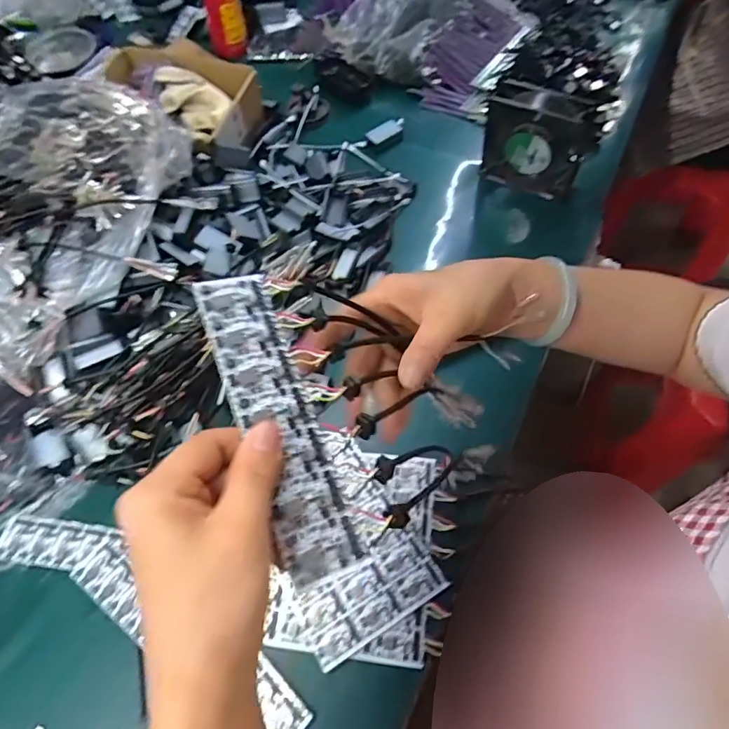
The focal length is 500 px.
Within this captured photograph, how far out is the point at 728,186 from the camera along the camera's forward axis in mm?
1011

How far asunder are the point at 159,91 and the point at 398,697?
799 millimetres

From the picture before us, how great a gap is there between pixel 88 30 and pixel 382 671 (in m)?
1.09

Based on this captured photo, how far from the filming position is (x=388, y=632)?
1.344 feet

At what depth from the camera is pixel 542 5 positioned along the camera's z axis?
0.85 meters

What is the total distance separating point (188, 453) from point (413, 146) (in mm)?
627

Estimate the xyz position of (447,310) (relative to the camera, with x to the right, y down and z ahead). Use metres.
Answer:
(0.053, -0.035, 0.320)

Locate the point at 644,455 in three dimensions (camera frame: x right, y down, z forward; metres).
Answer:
(0.458, 0.150, 0.817)

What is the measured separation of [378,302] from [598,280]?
7.43 inches

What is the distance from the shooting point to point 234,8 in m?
0.84

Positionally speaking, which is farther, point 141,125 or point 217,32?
point 217,32

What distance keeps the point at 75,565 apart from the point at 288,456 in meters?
0.33

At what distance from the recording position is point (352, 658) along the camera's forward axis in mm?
399

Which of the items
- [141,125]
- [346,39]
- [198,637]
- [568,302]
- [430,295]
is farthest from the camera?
[346,39]

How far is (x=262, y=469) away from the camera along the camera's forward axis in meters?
0.23

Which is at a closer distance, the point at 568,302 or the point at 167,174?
the point at 568,302

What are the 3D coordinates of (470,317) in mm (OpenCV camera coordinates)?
(69, -31, 325)

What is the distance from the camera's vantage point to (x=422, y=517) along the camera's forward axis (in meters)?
0.45

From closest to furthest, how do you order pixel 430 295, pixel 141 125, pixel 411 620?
pixel 430 295 < pixel 411 620 < pixel 141 125

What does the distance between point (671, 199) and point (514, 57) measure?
56.3 centimetres

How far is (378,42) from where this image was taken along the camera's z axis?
783 millimetres

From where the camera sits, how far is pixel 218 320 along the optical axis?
27.8 cm

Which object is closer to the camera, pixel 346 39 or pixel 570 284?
pixel 570 284
